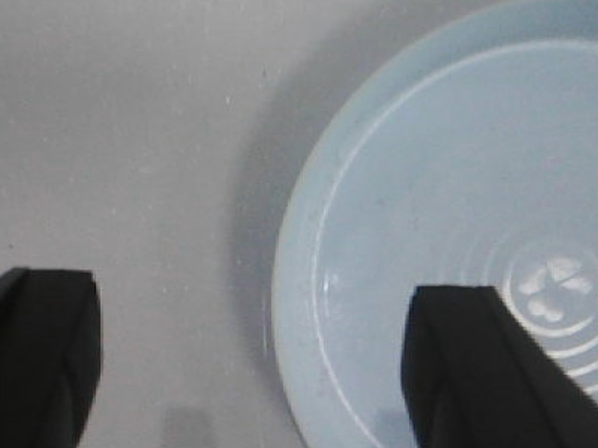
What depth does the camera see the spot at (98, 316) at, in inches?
4.4 inches
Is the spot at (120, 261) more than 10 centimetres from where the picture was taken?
Yep
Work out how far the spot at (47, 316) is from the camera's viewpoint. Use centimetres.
9.9 centimetres
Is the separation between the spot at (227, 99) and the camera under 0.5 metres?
Yep
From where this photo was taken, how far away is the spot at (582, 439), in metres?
0.081 metres
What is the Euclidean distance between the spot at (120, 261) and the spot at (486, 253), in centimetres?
11.6 centimetres
